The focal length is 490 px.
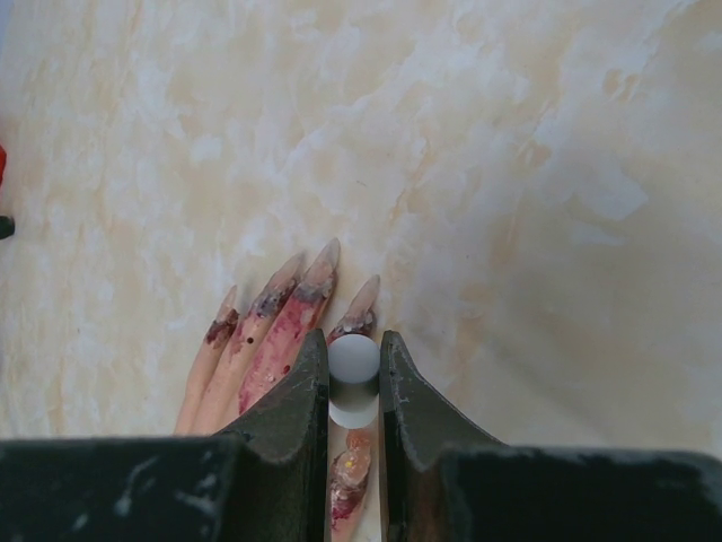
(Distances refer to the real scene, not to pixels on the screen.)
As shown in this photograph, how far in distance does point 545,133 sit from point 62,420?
37.3 cm

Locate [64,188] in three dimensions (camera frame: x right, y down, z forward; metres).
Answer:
(-0.206, -0.058, 0.344)

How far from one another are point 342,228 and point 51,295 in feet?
0.92

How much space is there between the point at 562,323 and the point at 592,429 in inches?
1.22

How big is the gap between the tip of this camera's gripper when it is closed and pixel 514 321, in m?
0.05

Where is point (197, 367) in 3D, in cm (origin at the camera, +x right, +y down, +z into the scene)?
(-6.9, 4.1, 20.9)

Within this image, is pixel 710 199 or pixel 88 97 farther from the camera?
pixel 88 97

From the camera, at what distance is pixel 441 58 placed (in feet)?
0.54

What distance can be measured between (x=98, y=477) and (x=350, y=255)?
0.517ft

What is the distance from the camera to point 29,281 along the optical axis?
1.263 feet

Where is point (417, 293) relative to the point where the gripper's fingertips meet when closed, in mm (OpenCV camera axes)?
(20, -14, 22)

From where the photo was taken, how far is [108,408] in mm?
311

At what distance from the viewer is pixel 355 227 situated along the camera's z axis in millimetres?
187

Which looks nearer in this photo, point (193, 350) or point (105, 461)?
point (105, 461)

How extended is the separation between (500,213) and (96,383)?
0.947ft

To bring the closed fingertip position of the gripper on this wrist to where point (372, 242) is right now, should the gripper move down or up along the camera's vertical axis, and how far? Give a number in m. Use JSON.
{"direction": "up", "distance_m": 0.032}

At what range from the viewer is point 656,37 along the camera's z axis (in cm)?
12.5

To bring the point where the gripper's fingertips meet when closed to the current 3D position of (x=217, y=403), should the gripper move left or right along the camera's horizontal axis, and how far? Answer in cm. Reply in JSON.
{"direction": "left", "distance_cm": 5.7}

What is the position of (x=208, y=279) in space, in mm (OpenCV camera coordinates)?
(-76, 4, 244)

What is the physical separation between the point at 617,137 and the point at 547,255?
0.123 feet

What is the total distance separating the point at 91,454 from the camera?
3.5 cm

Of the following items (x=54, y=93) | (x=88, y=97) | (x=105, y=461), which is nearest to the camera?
(x=105, y=461)

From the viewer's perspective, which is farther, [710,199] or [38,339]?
[38,339]

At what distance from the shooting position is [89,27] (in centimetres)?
31.6

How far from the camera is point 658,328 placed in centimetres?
12.6

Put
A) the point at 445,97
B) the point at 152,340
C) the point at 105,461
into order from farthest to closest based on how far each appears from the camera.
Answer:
the point at 152,340
the point at 445,97
the point at 105,461

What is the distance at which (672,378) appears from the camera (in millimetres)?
124
